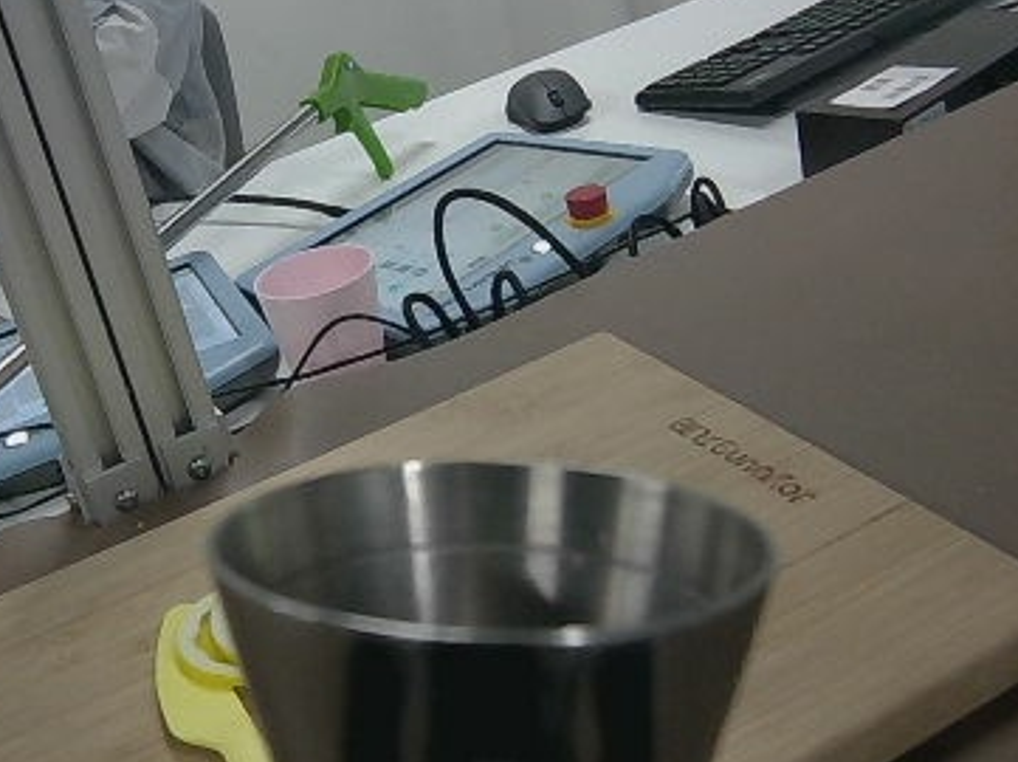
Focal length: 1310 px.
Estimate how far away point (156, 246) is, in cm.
51.9
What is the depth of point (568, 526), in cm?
16.3
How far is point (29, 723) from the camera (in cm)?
41.5
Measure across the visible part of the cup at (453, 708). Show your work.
Actual span ≈ 4.6 cm
Edge pixels: (255, 708), (726, 708)
Apparent span = 726 - 255 = 471 px
